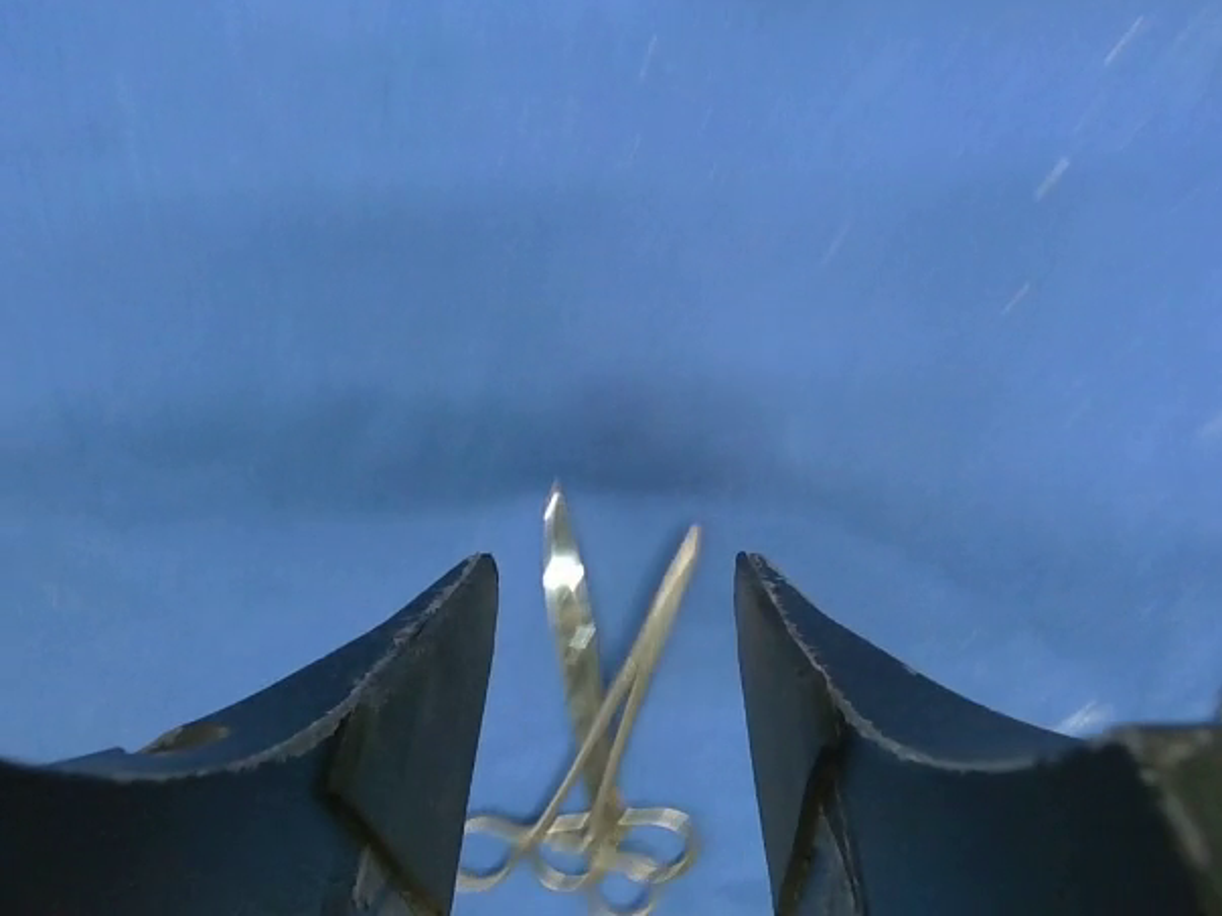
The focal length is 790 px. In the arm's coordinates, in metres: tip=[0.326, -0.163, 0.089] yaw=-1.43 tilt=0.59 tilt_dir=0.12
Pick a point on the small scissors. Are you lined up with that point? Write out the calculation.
Small scissors: at (596, 833)
Spot straight below the gripper: (624, 467)
Error right in the picture ≈ -0.010 m
Error up in the picture ≈ -0.120 m
Picture right, in the arm's axes = (cos(yaw), sin(yaw)) = (cos(-1.43), sin(-1.43)) = (0.140, -0.990)
Picture up, in the arm's axes = (-sin(yaw), cos(yaw)) = (0.990, 0.140)
Move = error right * picture right + error up * picture up = -0.010 * (0.140, -0.990) + (-0.120) * (0.990, 0.140) = (-0.120, -0.007) m
New position = tip + move = (0.326, -0.163) + (-0.120, -0.007) = (0.206, -0.170) m
Distance to move = sqrt((-0.120)^2 + (-0.007)^2) = 0.120 m
Lined up (within 0.02 m)? 0.120 >= 0.02, so no
